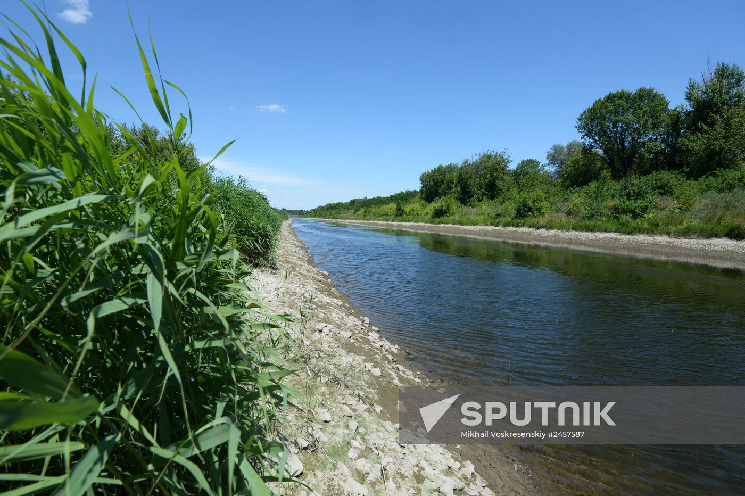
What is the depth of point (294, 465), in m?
2.340
